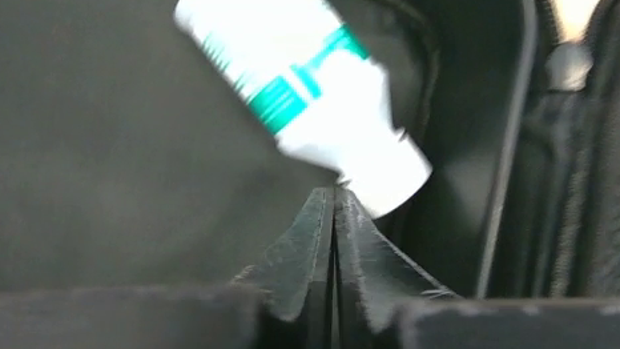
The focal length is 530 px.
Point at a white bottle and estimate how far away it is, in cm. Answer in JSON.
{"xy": [253, 9], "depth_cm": 16.3}
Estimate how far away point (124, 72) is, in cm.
20.4
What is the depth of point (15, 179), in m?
0.197
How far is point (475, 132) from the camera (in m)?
0.165
